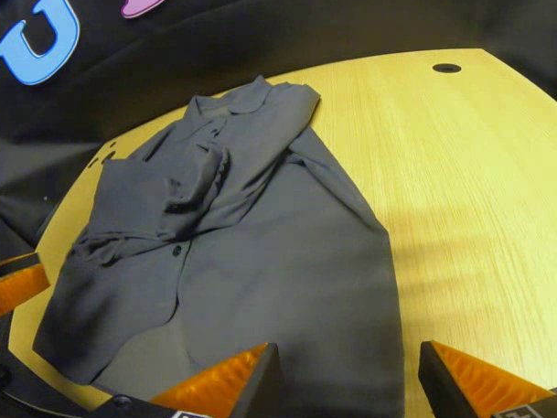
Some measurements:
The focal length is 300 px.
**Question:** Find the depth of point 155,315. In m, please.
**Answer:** Roughly 0.28 metres.

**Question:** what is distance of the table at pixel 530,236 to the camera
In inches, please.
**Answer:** Roughly 7 inches.

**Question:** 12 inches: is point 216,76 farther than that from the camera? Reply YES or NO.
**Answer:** YES.

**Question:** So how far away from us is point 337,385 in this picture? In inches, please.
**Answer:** Roughly 6 inches.

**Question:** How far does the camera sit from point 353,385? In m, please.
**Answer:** Roughly 0.16 metres.

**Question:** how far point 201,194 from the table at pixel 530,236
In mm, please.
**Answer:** Roughly 320 millimetres.

